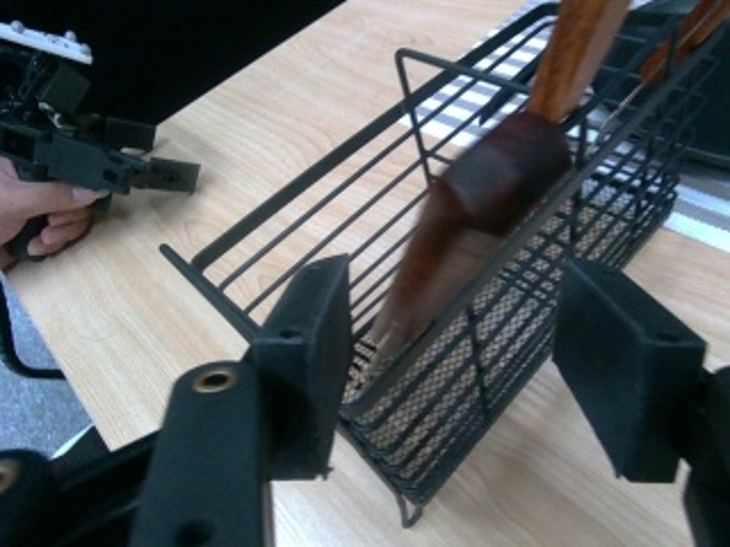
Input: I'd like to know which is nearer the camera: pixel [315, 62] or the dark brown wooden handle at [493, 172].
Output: The dark brown wooden handle at [493, 172]
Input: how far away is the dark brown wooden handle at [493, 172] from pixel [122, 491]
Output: About 4.1 inches
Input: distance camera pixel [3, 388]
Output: About 46.5 inches
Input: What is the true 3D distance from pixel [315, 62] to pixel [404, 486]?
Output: About 17.3 inches
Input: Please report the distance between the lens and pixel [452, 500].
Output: About 8.7 inches
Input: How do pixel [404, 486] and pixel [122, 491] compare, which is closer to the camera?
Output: Pixel [122, 491]
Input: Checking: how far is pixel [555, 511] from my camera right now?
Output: About 8.1 inches
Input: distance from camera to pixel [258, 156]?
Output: About 16.7 inches
